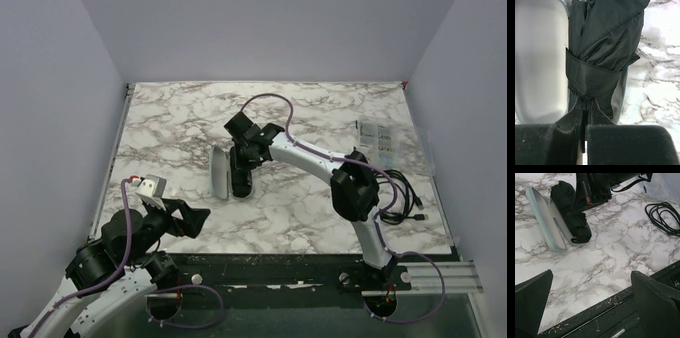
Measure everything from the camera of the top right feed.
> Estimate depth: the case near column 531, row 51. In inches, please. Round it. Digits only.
8
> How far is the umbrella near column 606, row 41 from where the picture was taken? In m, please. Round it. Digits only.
0.11
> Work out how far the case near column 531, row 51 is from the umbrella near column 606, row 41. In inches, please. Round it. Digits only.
6
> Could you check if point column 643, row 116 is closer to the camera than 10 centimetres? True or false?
false
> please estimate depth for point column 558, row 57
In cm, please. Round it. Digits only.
21
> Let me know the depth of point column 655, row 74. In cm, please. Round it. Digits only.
19
